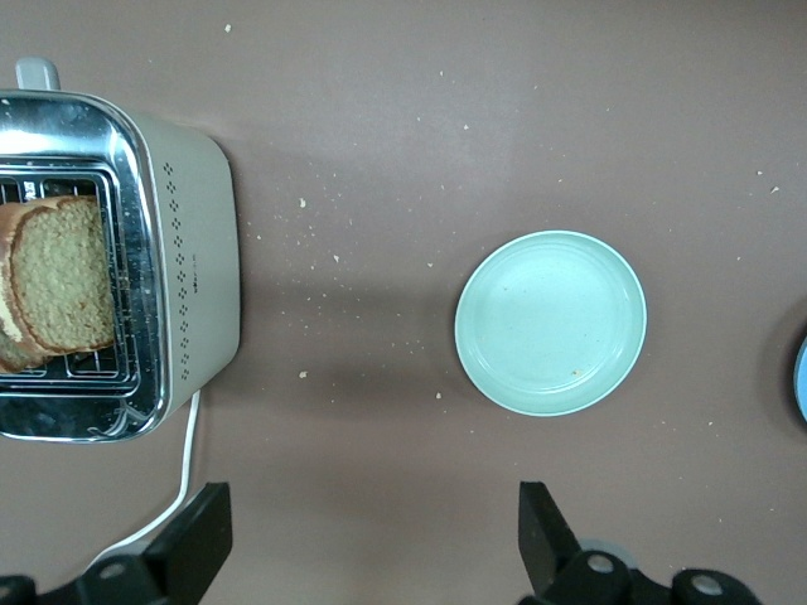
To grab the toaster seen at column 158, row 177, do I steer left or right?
Looks like left.
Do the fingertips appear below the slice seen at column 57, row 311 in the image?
Yes.
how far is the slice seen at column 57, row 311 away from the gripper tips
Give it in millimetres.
It's 273 millimetres.
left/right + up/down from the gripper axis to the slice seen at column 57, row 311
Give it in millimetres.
Move the gripper 219 millimetres left and 46 millimetres up.
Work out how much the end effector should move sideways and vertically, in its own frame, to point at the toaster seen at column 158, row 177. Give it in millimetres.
You'd move 164 millimetres left and 138 millimetres up.
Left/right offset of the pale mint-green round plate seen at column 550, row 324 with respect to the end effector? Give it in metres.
0.163 metres right, roughly.
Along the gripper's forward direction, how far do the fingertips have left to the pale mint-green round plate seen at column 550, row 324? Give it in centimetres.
36.3 centimetres ahead.
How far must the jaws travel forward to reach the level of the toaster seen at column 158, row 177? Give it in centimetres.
Approximately 18.6 centimetres.
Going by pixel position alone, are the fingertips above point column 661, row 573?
Yes.
